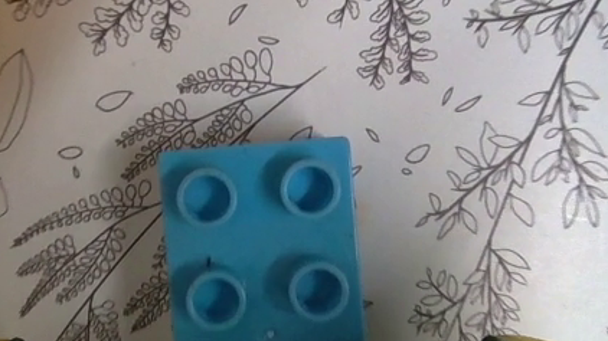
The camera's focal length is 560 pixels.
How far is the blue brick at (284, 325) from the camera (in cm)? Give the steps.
Real size ≈ 3.1 cm
Endpoints: (173, 335), (363, 319)
Apparent size = sqrt((363 - 173)^2 + (335 - 319)^2) = 191 px
Depth = focal length * real size / apparent size = 560 * 3.1 / 191 = 9.1 cm
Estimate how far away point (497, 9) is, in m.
0.110
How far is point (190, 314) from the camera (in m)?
0.086
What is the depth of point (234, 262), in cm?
9.1
